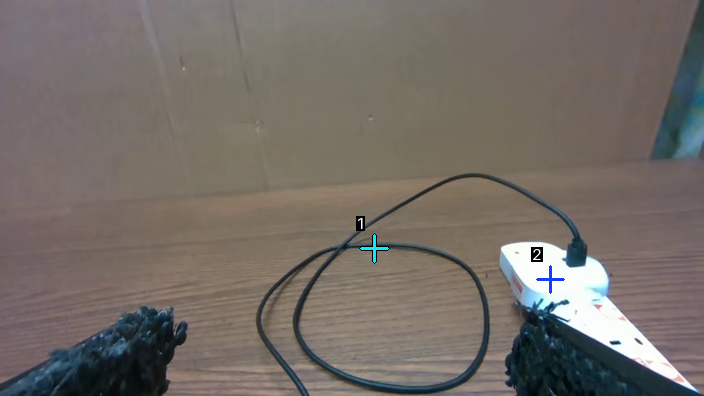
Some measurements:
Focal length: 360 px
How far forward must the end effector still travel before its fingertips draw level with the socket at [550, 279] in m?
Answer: about 0.165 metres
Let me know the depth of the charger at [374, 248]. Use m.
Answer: about 0.451 metres
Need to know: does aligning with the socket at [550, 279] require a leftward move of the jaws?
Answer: no
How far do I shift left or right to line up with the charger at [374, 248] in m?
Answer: 0.030 metres right
